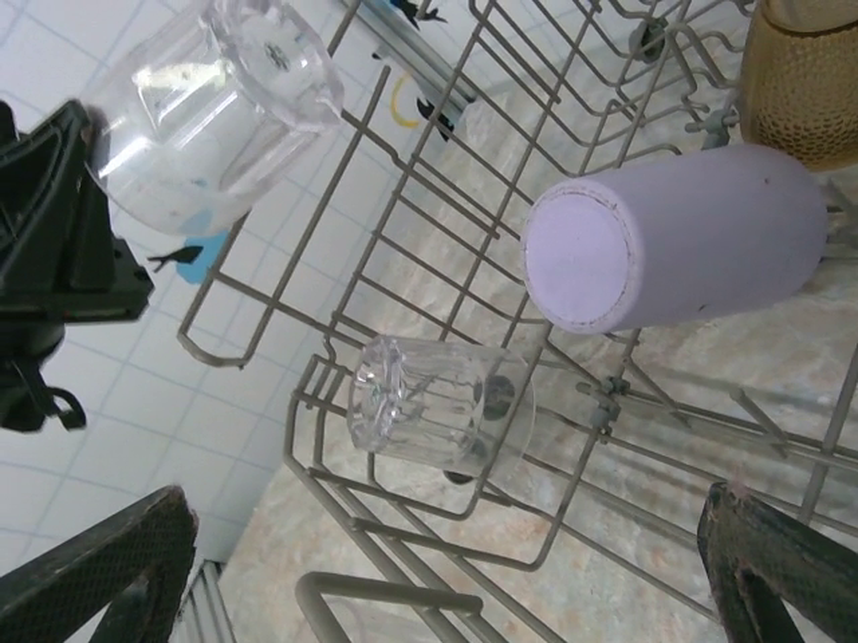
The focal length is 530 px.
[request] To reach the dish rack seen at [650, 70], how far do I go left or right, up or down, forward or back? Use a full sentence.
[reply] The TCP reaches the dish rack seen at [650, 70] after a tool-frame translation of 16.9cm right, 7.2cm up and 40.1cm forward.
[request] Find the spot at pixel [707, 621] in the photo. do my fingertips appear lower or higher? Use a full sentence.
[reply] In the photo, the fingertips appear higher than the spot at pixel [707, 621].
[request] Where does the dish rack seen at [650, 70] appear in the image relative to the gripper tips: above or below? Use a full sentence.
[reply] The dish rack seen at [650, 70] appears above the gripper tips in the image.
